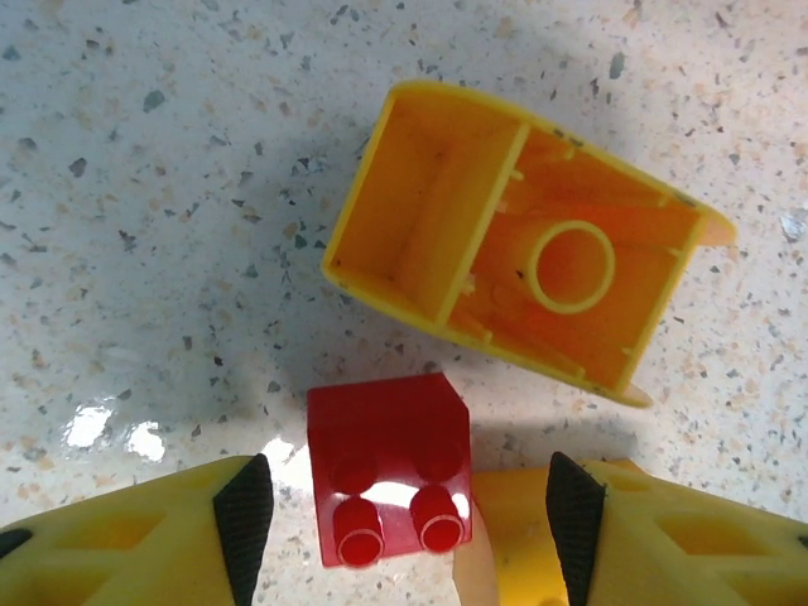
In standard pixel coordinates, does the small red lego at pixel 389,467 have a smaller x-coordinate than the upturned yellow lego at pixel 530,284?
Yes
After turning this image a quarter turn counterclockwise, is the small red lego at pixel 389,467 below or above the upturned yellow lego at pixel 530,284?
Below
